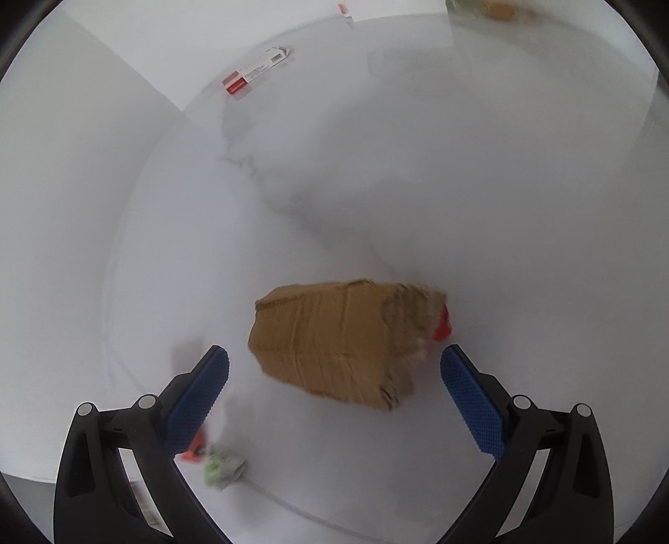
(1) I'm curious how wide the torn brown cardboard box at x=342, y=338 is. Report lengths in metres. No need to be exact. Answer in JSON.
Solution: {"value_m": 0.06}
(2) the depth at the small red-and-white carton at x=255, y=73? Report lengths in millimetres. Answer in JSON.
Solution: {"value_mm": 355}
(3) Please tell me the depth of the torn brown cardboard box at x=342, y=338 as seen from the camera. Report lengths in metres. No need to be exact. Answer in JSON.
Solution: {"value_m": 0.11}
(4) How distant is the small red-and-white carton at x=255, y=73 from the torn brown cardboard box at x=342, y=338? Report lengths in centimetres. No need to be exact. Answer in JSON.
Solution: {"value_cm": 50}
